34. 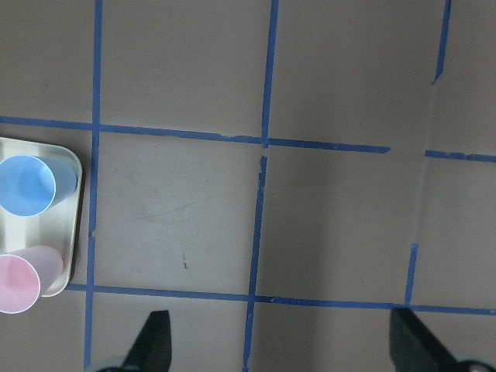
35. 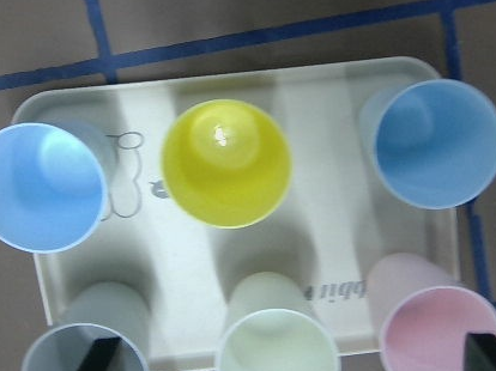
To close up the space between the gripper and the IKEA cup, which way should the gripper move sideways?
right
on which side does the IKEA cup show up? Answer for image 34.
left
